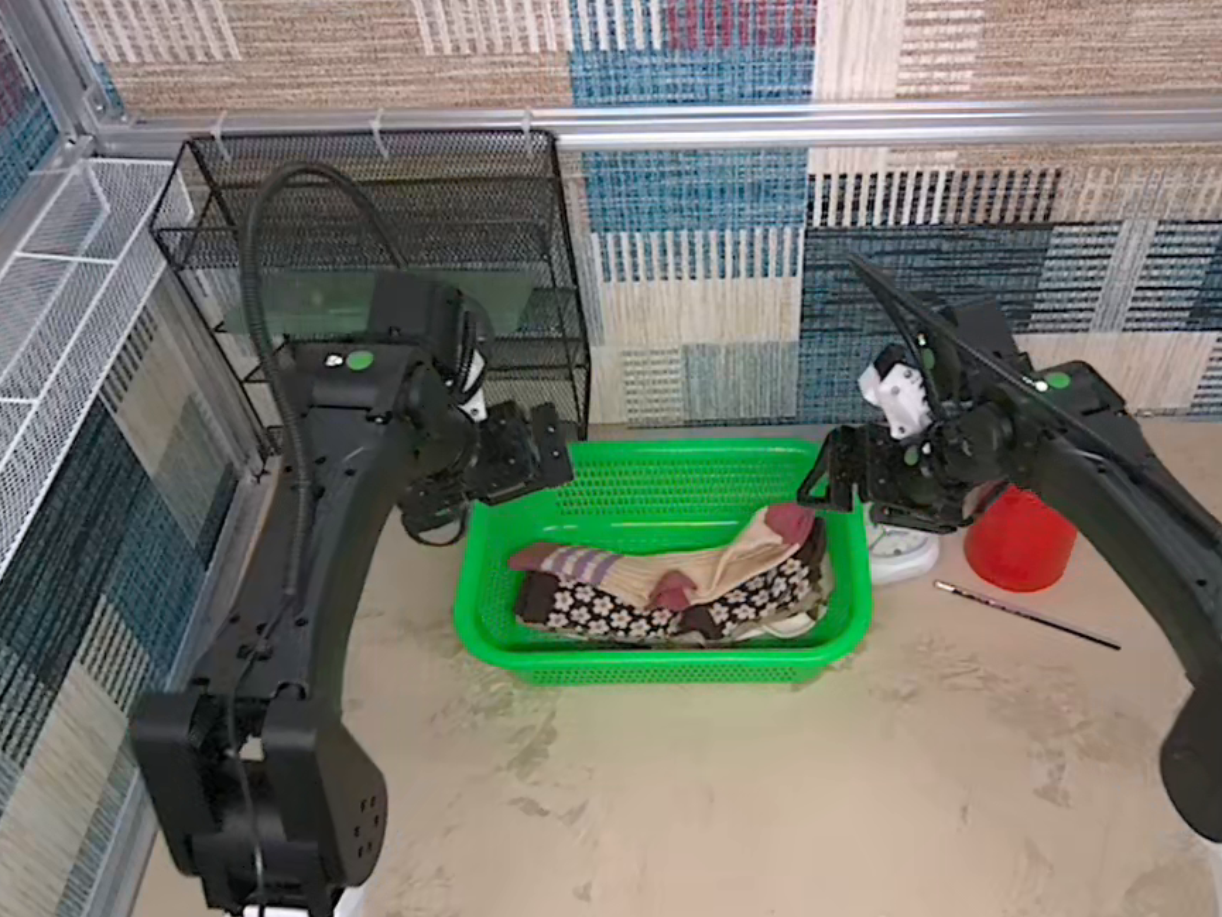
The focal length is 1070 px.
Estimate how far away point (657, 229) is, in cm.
107.0
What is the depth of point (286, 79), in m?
0.926
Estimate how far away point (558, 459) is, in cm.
80.3
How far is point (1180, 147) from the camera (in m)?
1.010
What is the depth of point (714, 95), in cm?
95.5
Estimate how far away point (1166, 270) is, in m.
1.116
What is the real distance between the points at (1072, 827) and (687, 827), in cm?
33.6
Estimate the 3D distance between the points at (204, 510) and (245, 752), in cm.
70.3
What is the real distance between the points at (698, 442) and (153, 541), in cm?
57.9
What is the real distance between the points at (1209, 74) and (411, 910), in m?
0.998
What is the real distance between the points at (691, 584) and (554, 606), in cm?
13.5
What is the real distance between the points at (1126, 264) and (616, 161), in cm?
53.5
